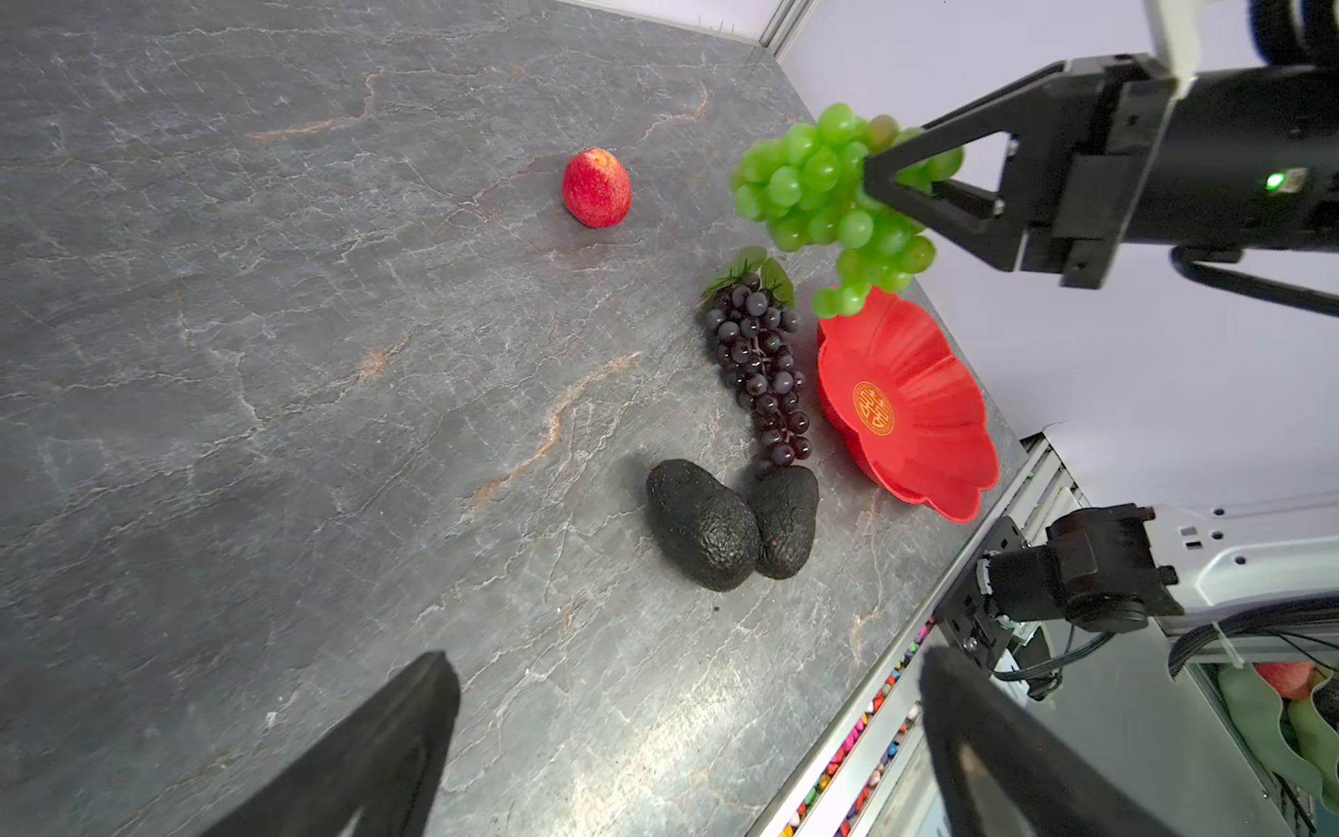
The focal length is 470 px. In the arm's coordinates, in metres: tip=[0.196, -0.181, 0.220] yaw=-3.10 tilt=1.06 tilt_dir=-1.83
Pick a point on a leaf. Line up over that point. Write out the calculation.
Leaf: at (774, 274)
Spot straight below the gripper: (490, 699)
Gap right in the image ≈ 0.184 m
Gap up in the image ≈ 0.317 m
Image right, in the arm's axes = (cos(yaw), sin(yaw)) = (cos(-3.10), sin(-3.10)) = (-0.999, -0.042)
Image up, in the arm's axes = (-sin(yaw), cos(yaw)) = (0.042, -0.999)
Move = gap right × image right + gap up × image up = 0.184 × (-0.999, -0.042) + 0.317 × (0.042, -0.999) = (-0.171, -0.324) m
New position = tip + move = (0.196, -0.181) + (-0.171, -0.324) = (0.025, -0.505) m
Distance to move = √((-0.171)² + (-0.324)²) = 0.366 m
Lined up already (within 0.02 m)? 0.366 ≥ 0.02, so no
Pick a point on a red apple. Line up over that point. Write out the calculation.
Red apple: at (597, 187)
Spot straight below the gripper: (490, 699)
Gap right in the image ≈ 0.013 m
Gap up in the image ≈ 0.332 m
Image right, in the arm's axes = (cos(yaw), sin(yaw)) = (cos(-3.10), sin(-3.10)) = (-0.999, -0.042)
Image up, in the arm's axes = (-sin(yaw), cos(yaw)) = (0.042, -0.999)
Move = gap right × image right + gap up × image up = 0.013 × (-0.999, -0.042) + 0.332 × (0.042, -0.999) = (0.001, -0.332) m
New position = tip + move = (0.196, -0.181) + (0.001, -0.332) = (0.197, -0.513) m
Distance to move = √(0.001² + (-0.332)²) = 0.332 m
Lined up already (within 0.02 m)? 0.332 ≥ 0.02, so no
